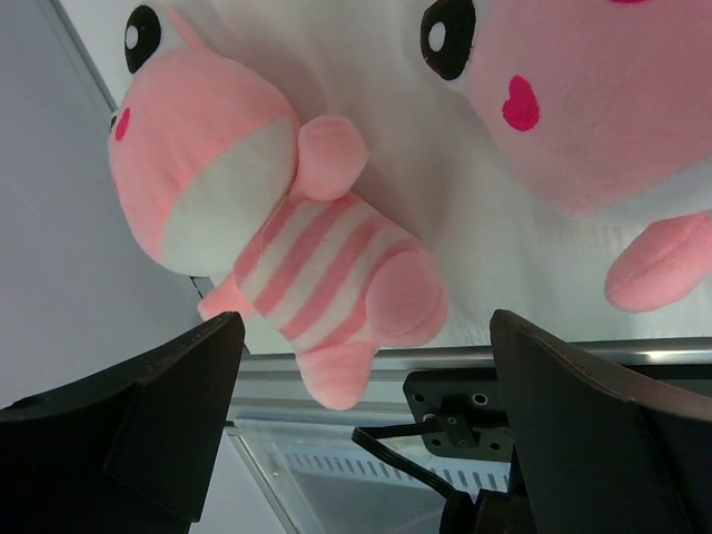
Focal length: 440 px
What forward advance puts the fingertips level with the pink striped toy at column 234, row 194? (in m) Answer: Looks like 0.056 metres.
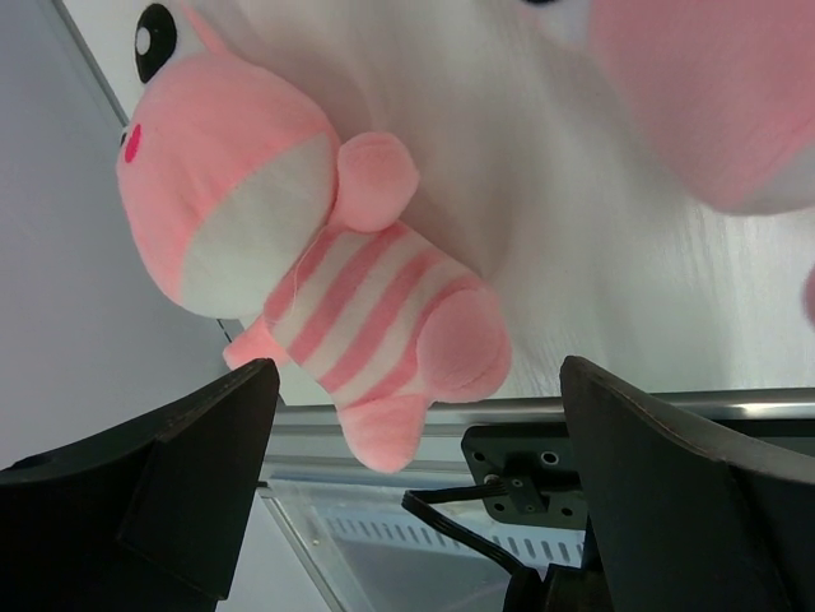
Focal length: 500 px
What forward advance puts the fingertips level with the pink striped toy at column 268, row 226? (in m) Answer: Looks like 0.054 metres.
